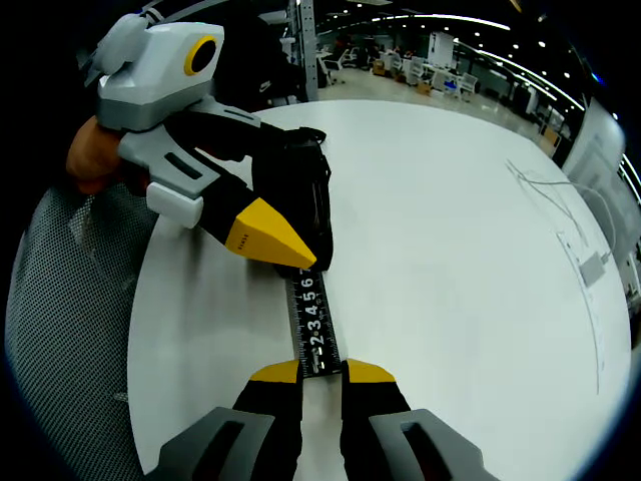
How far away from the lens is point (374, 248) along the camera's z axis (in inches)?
6.72

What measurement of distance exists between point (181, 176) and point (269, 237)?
5.9 centimetres

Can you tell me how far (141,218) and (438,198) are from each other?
14.55 inches

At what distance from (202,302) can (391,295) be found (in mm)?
149

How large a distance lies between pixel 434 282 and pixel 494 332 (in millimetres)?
73

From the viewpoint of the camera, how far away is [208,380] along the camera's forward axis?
0.119m

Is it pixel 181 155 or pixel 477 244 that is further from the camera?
pixel 477 244

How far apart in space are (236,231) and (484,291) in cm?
19.3

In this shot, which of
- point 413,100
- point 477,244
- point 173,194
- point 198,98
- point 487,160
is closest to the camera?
point 173,194

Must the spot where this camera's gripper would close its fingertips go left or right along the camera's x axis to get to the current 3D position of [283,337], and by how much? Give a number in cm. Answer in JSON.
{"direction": "left", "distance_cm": 3.1}

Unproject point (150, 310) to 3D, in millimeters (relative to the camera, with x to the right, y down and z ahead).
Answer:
(-161, 51, 146)

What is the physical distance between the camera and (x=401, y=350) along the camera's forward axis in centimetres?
12.7

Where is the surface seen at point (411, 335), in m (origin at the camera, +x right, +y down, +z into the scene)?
(0.062, 0.056, 0.132)

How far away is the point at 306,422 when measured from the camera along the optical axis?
4.13 inches

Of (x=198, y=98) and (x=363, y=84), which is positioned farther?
(x=363, y=84)

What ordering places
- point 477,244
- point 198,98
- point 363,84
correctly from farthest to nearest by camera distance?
point 363,84 > point 477,244 > point 198,98

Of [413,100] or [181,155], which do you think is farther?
[413,100]

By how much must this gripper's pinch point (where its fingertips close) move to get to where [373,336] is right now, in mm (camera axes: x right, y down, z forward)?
(30, -7, 8)

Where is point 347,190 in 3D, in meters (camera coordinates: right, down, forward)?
(0.025, -0.065, 0.206)

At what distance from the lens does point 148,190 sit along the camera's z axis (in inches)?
3.03

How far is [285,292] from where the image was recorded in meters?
0.155

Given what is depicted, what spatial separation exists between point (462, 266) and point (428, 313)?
0.058 m

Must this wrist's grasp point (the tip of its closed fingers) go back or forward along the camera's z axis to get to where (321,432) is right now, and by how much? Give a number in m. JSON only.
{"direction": "back", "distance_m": 0.025}

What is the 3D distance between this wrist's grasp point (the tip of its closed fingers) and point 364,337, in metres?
0.026

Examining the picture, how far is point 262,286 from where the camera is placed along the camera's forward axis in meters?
0.159

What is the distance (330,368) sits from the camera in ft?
0.346

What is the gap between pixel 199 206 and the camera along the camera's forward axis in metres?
0.090
